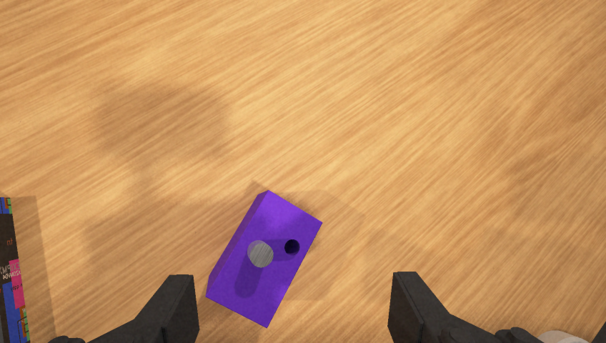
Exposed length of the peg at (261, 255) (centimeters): 1.8 cm
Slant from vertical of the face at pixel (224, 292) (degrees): 90 degrees
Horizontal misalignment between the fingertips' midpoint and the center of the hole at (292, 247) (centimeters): 2.1 cm
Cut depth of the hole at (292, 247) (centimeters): 1.9 cm
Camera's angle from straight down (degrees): 17 degrees
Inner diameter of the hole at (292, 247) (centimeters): 1.0 cm
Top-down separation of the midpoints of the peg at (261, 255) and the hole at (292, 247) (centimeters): 2.2 cm
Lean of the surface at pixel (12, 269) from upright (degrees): 0 degrees
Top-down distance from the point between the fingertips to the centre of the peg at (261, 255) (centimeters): 0.7 cm
